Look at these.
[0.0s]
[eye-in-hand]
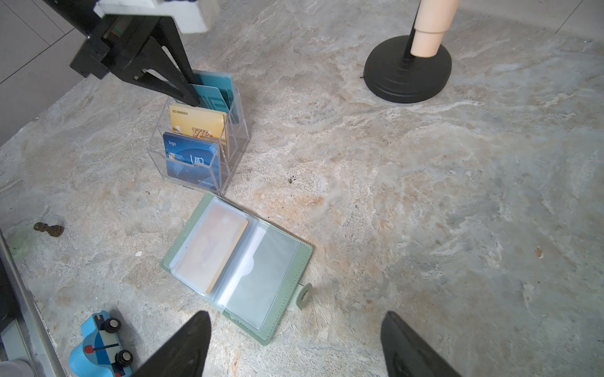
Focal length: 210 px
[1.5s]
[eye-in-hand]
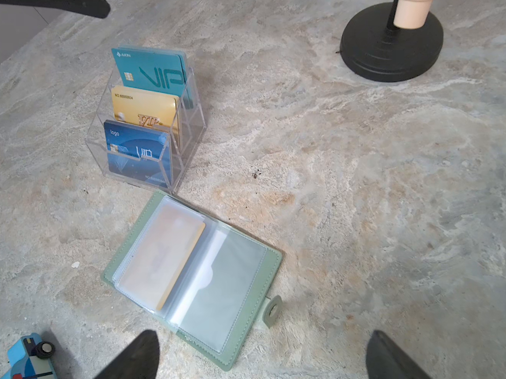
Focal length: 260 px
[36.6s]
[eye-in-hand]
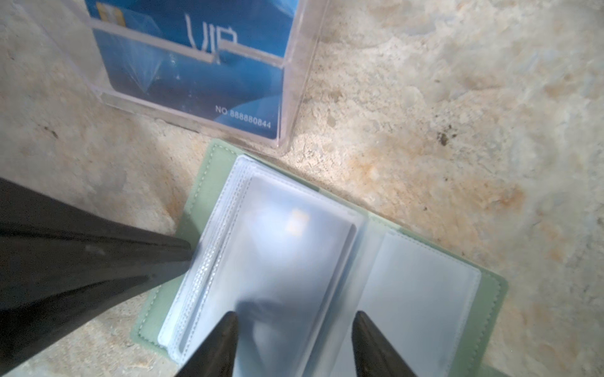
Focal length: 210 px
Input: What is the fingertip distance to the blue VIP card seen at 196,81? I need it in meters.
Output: Distance from the claw tips to the blue VIP card seen at 196,81 is estimated at 0.107m.
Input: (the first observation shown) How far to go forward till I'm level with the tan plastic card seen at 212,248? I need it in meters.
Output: Counting only the direction the gripper points, the tan plastic card seen at 212,248 is ahead of the jaw tips by 0.139m.
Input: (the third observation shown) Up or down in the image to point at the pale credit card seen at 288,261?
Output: For pointing at the pale credit card seen at 288,261, the required shift in the wrist image is up.
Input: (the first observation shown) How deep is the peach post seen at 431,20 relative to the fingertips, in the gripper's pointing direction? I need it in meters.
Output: For the fingertips to be even with the peach post seen at 431,20, the arm must advance 0.184m.
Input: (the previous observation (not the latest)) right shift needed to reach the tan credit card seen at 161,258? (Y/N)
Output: N.
